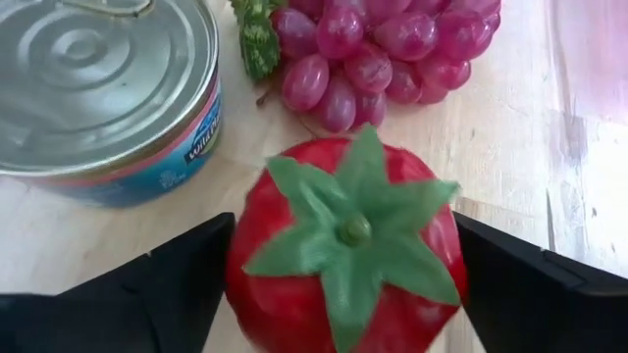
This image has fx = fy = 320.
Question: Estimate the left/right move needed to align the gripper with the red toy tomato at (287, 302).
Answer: 1.6 cm to the left, approximately.

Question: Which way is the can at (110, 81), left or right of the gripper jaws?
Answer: It's left for the can at (110, 81).

